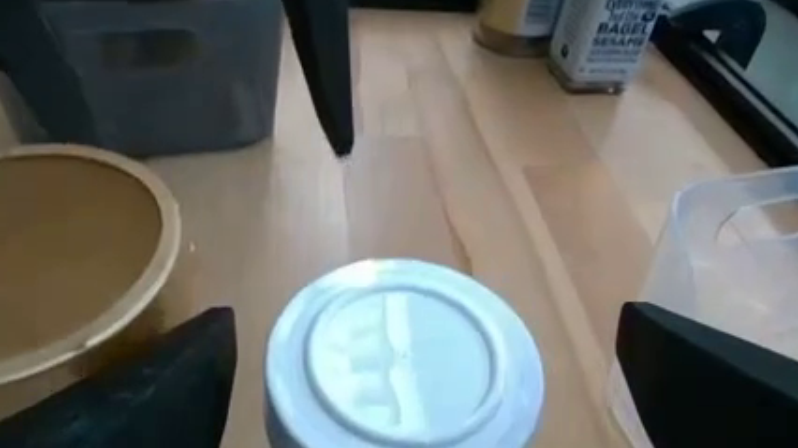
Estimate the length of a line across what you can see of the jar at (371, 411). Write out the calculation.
Real size ~ 4.2 cm
Opposite edges: (265, 411), (542, 411)
Apparent size = 542 - 265 = 277 px
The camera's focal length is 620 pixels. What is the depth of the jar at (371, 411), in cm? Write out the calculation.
Depth = focal length * real size / apparent size = 620 * 4.2 / 277 = 9.4 cm
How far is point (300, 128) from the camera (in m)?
0.329
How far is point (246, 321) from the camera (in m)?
0.233
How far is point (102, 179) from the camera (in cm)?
12.0
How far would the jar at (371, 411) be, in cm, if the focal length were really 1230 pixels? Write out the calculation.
Depth = focal length * real size / apparent size = 1230 * 4.2 / 277 = 18.6 cm
